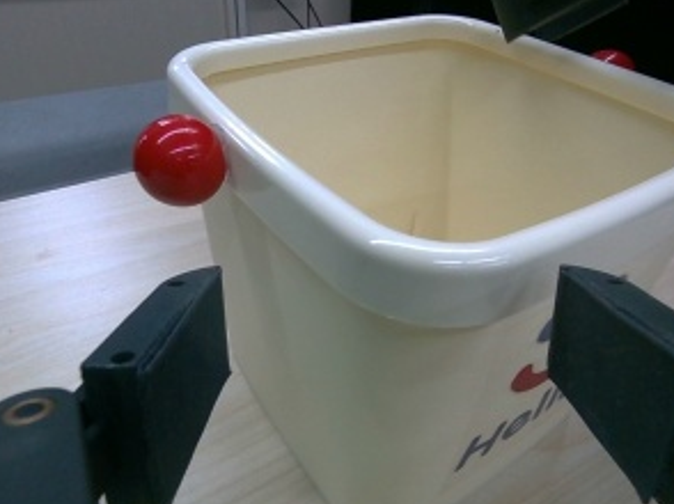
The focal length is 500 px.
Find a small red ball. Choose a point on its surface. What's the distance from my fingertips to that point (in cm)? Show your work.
Where the fingertips would meet: at (393, 294), depth: about 11.4 cm
Small red ball: at (179, 161), depth: about 13.8 cm
Ahead = object depth - fingertip depth = 13.8 - 11.4 = 2.4 cm
Right of the fingertips: about -5.7 cm
Down from the fingertips: about -3.5 cm
Straight-line distance = sqrt(ahead^2 + right^2 + down^2) = sqrt(2.4^2 + (-5.7)^2 + (-3.5)^2) = 7.1 cm
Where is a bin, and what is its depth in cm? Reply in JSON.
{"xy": [452, 159], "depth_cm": 27.9}
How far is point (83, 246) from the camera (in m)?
0.328
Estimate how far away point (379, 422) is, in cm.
14.8
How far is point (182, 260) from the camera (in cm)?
32.5
